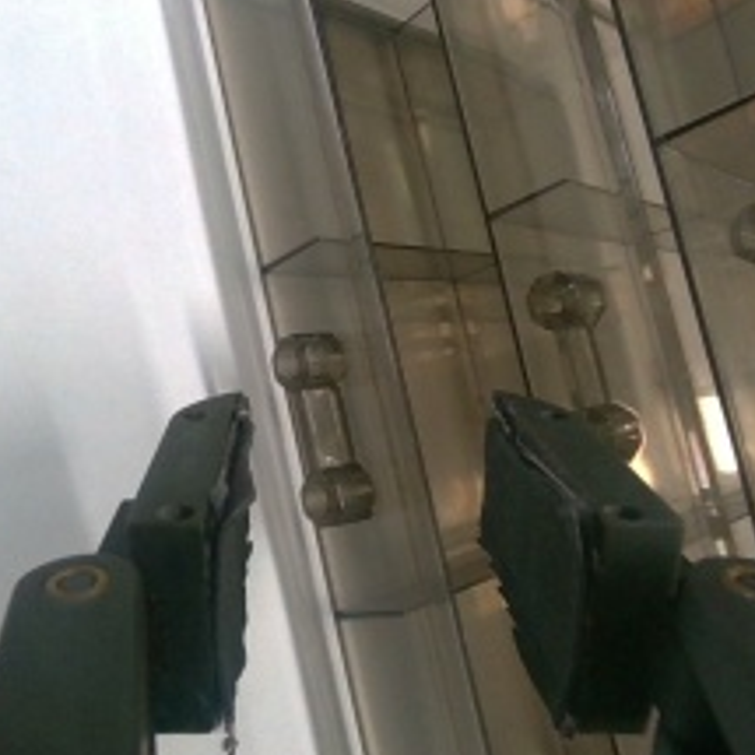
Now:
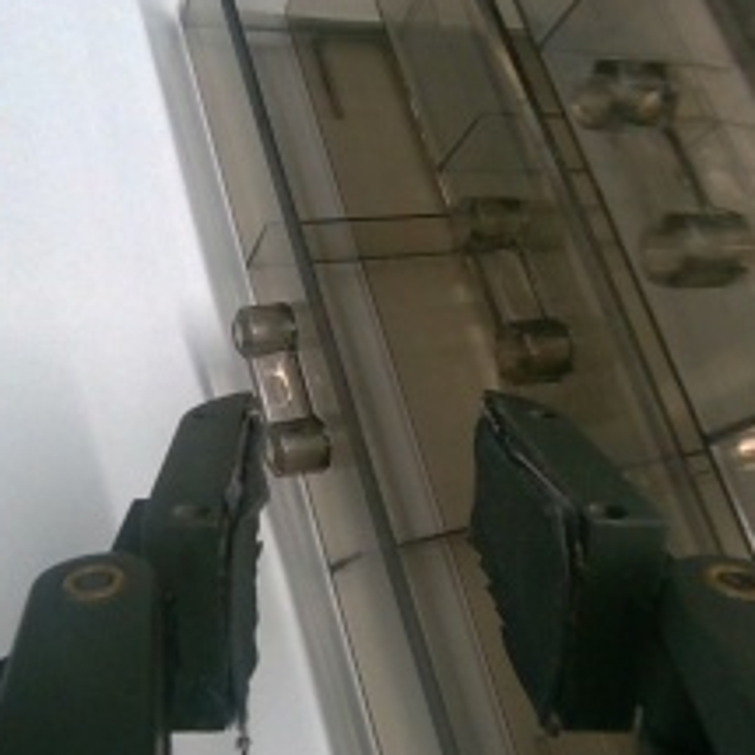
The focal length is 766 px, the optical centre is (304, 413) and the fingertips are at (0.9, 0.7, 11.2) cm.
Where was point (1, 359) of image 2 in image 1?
out of view
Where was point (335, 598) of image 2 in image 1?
[337, 643]
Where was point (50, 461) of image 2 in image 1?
[45, 475]
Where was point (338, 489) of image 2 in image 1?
[378, 537]
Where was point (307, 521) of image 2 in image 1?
[310, 563]
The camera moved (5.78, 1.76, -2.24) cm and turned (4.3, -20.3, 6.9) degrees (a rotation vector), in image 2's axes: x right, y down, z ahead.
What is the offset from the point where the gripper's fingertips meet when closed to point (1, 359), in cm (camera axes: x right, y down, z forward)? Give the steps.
In image 1: out of view, so can't triangulate
Depth by eye ≈ 15.7 cm
Right of the camera = (x − centre x) × depth / focal length = (1 − 304) × 15.7 / 766 = -6.2 cm
Down from the camera = (y − centre y) × depth / focal length = (359 − 413) × 15.7 / 766 = -1.1 cm
From the fingertips = (right, down, depth) − fingertips = (-6.2, -1.1, 15.7) − (0.9, 0.7, 11.2) = (-7.1, -1.8, 4.5) cm
Between the fingers? no
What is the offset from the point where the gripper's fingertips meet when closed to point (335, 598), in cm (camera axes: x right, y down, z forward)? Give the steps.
In image 1: (337, 643)
Lens distortion: small
Without the rotation = (337, 643) rotated by (-4.3, 20.3, -6.9) degrees = (666, 708)
Disparity in x = 666 − 335 = 331 px
Pixels from centre = 666 − 304 = 362 px
Depth = (focal length × move right − pixels from centre × move ahead) / disparity = (766 × 5.78 − 362 × (-2.24)) / 331 = (4427.48 − (-810.88)) / 331 = 5238.36 / 331 = 15.8 cm
Right of the camera = (x − centre x) × depth / focal length = (335 − 304) × 15.8 / 766 = 0.6 cm
Down from the camera = (y − centre y) × depth / focal length = (598 − 413) × 15.8 / 766 = 3.8 cm
From the fingertips = (right, down, depth) − fingertips = (0.6, 3.8, 15.8) − (0.9, 0.7, 11.2) = (-0.3, 3.1, 4.6) cm
Between the fingers? no
